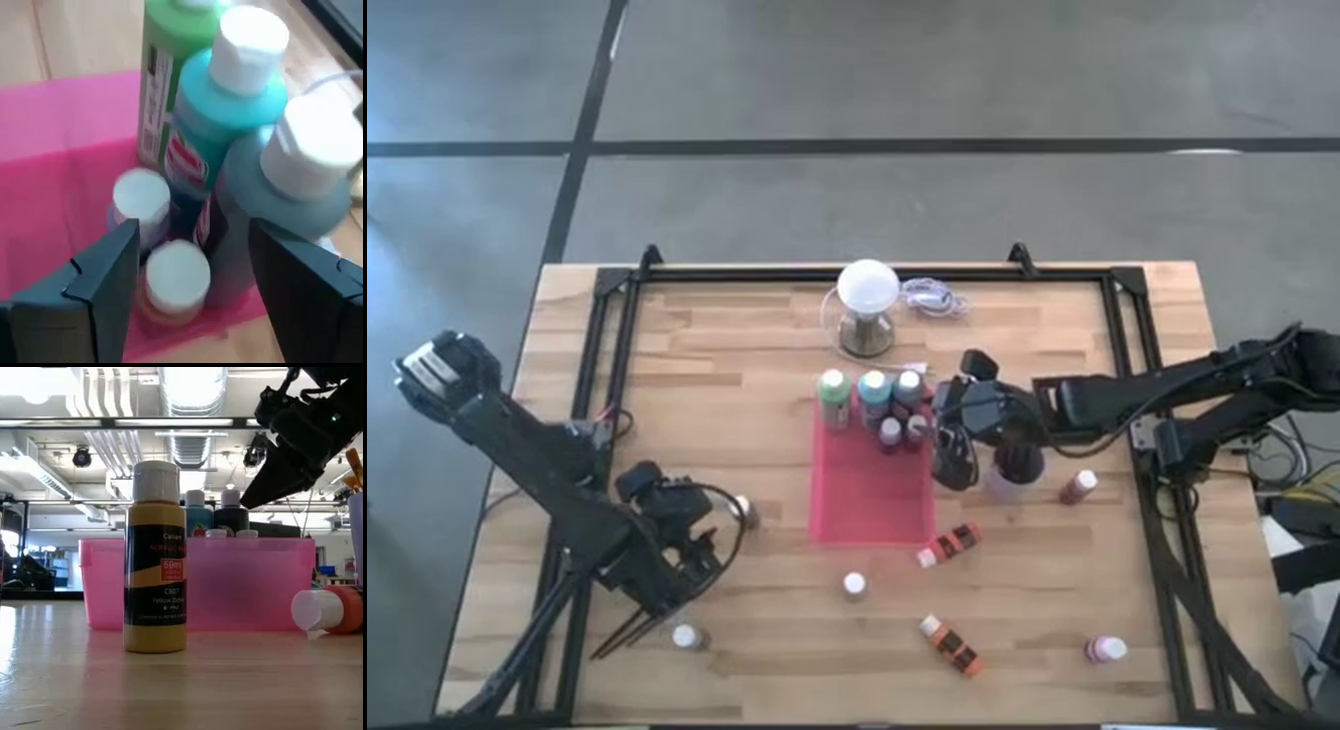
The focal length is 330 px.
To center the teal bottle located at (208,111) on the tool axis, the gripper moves 0.5 centimetres right and 3.4 centimetres up.
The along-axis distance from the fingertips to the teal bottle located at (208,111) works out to 4.3 centimetres.
